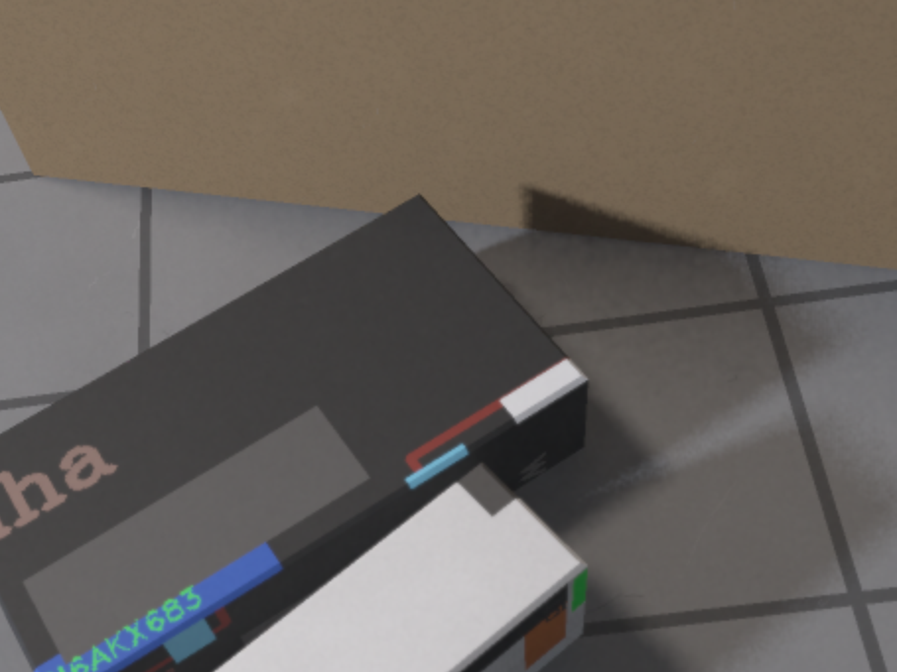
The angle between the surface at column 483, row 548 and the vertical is 90 deg.
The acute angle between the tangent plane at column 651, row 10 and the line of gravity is 0 deg.
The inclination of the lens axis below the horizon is 56 deg.
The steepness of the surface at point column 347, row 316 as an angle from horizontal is 0 deg.
